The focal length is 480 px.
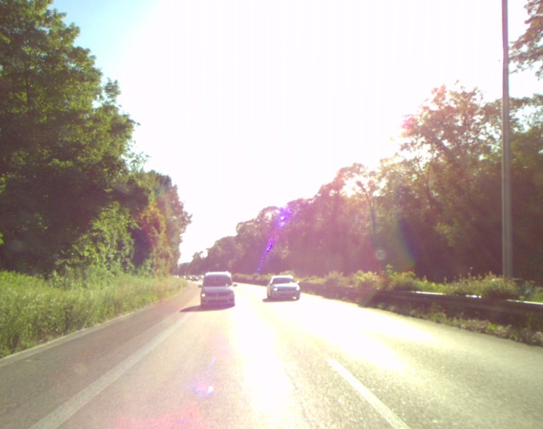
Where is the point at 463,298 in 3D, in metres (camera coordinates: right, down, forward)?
(5.48, 2.46, 13.66)

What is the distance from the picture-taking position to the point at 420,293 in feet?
58.9

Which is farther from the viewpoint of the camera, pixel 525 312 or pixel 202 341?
pixel 202 341

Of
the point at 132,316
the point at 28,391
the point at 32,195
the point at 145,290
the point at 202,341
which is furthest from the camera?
the point at 145,290

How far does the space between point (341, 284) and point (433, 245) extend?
88.5 feet

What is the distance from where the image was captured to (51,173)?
2389 cm

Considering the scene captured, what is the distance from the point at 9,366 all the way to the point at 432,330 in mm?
10627

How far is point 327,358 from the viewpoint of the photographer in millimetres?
9315

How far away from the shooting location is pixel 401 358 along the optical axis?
9117mm

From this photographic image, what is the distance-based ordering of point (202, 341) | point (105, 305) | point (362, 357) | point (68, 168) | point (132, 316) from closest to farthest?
point (362, 357), point (202, 341), point (105, 305), point (132, 316), point (68, 168)

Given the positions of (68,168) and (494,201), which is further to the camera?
(494,201)

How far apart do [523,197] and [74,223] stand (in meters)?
35.2

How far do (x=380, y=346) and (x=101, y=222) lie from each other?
1119 inches

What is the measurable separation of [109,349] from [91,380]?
3.45 m

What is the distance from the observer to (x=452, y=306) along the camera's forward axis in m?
14.2

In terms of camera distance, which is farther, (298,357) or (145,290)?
(145,290)

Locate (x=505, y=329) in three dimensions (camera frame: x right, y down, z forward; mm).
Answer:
(5607, 2794, 11363)

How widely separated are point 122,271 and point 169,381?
32.6m

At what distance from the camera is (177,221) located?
7936cm

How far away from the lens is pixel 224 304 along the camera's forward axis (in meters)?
23.2

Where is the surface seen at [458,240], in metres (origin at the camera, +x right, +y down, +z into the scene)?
(18.15, 2.79, 47.27)

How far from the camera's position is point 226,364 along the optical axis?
8593 mm

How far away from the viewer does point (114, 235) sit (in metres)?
37.0
